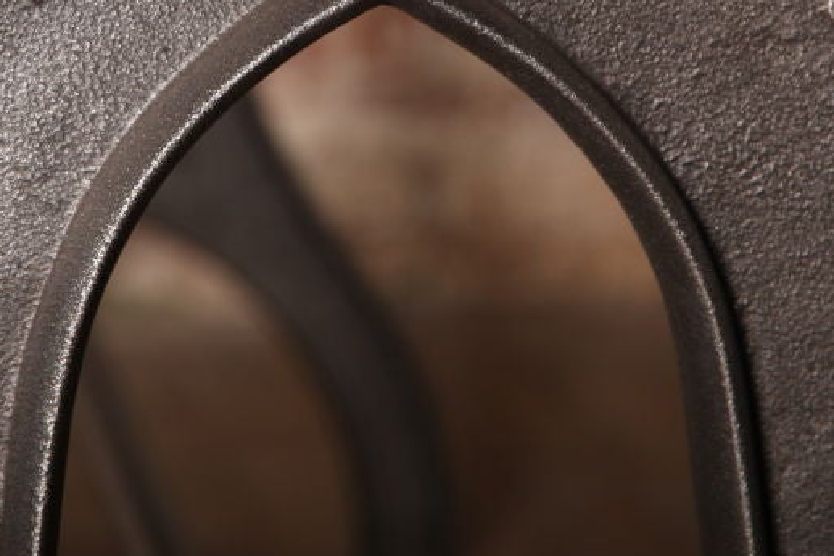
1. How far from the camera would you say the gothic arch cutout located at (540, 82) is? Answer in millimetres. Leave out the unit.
444
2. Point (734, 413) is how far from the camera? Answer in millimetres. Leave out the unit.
444
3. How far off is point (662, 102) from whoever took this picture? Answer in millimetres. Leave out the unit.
445
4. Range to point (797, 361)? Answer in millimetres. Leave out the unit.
448
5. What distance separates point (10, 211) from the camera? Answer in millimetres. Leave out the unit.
441
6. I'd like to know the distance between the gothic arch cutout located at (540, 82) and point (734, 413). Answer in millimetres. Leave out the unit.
60
